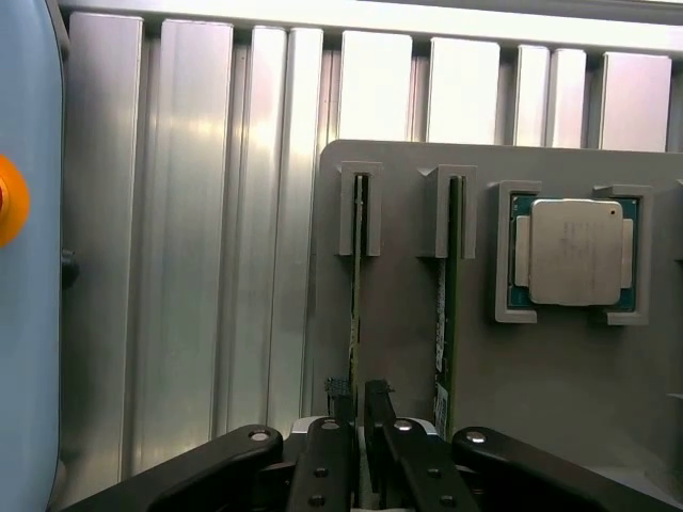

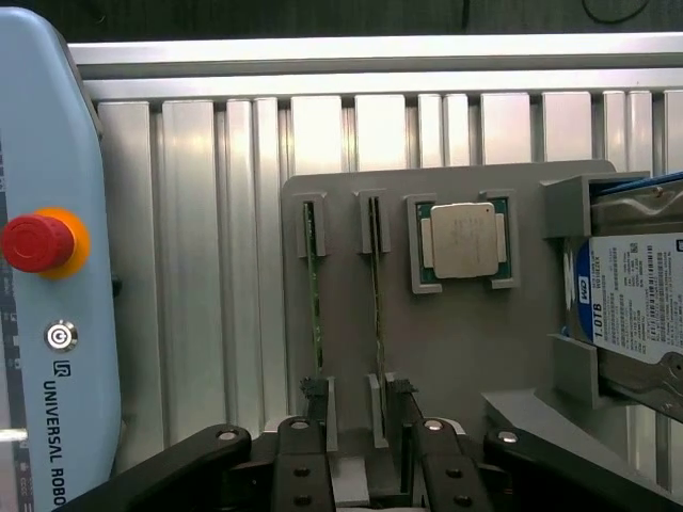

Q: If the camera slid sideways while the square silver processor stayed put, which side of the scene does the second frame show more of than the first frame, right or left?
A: right
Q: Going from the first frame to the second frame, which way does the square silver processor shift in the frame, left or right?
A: left
